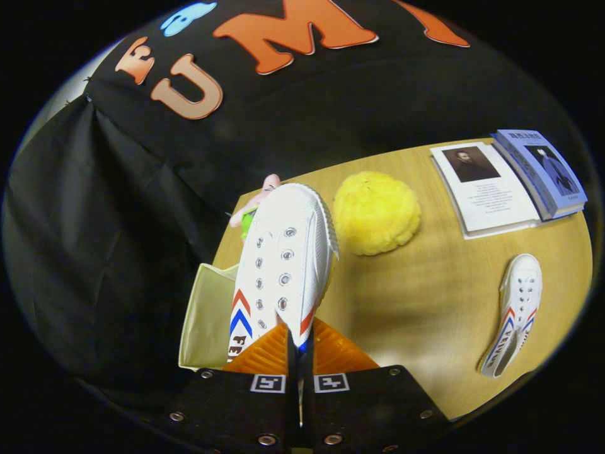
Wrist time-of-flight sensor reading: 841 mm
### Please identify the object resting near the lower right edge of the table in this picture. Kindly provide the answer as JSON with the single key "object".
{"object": "white shoe"}

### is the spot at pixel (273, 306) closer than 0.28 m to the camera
Yes.

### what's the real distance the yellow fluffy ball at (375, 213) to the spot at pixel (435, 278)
0.166 m.

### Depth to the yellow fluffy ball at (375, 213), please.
0.328 m.

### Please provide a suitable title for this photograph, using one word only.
Tabletop

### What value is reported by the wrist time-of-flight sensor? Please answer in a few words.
841 mm

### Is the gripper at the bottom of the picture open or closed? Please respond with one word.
Closed

